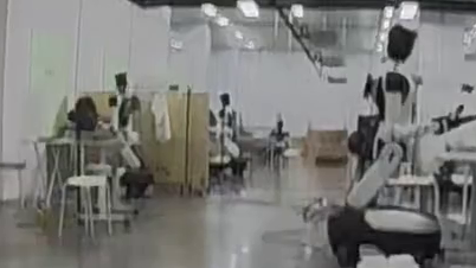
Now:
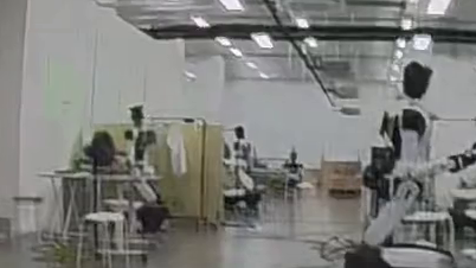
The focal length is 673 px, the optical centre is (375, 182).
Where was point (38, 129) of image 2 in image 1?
[22, 98]
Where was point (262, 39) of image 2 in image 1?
[248, 8]
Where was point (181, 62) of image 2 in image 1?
[167, 31]
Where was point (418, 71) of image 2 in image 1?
[402, 34]
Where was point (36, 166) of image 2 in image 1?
[19, 134]
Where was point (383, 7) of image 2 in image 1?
out of view
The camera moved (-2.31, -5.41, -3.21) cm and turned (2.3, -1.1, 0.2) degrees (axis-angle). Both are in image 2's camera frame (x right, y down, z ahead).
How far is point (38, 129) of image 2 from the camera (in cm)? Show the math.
In image 1: (22, 98)
Lens distortion: too large to triangulate
Depth ≈ 663.7 cm
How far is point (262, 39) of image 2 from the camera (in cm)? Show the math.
In image 1: (248, 8)
Lens distortion: small
With the camera's turn undone = (248, 8) rotated by (-2.3, 1.1, -0.2) degrees = (262, 37)
Disparity in y = 37 - 39 = -2 px, too small to triangulate
Depth ≈ 750.4 cm
